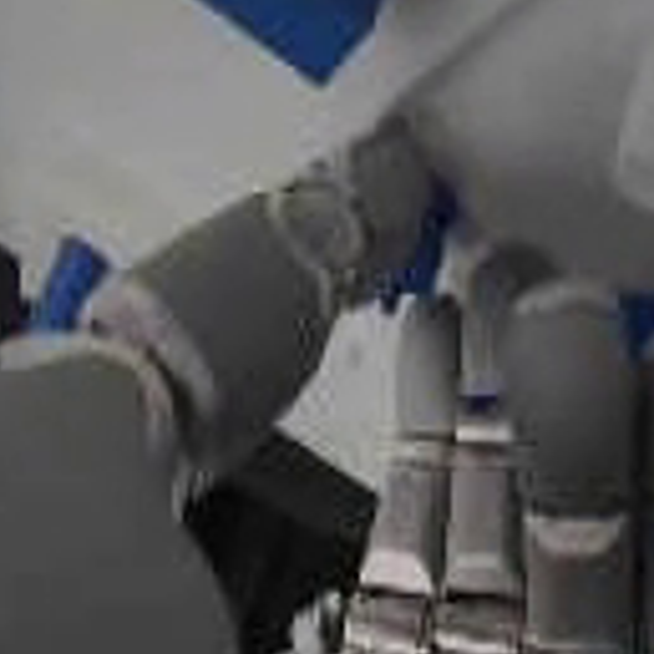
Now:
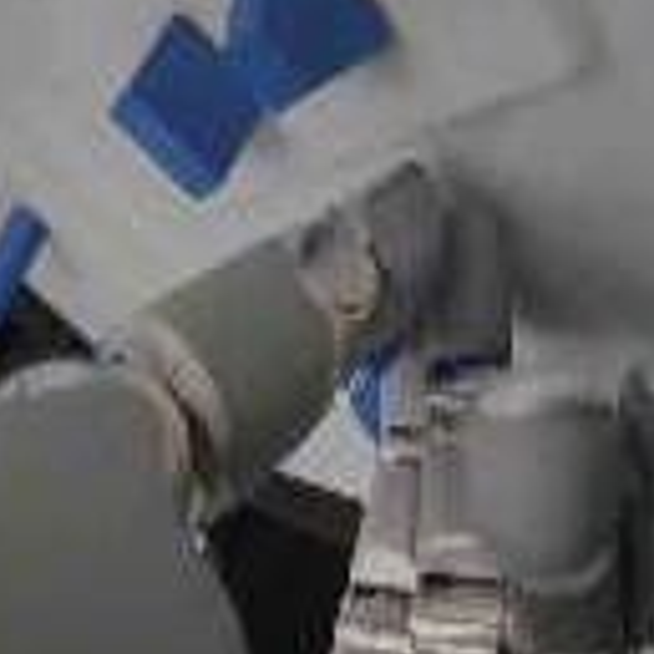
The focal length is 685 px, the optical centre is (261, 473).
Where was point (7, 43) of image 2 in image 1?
[21, 20]
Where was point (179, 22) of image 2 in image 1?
out of view
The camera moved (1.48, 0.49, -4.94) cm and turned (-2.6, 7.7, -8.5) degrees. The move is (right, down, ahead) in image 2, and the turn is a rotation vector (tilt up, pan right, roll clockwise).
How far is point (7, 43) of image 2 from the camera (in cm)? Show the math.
Same point in image 1: (21, 20)
Lens distortion: too large to triangulate
Estimated depth ≈ 16.2 cm
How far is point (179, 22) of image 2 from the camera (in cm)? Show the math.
Same point in image 1: out of view, so can't triangulate
Estimated depth ≈ 10.3 cm
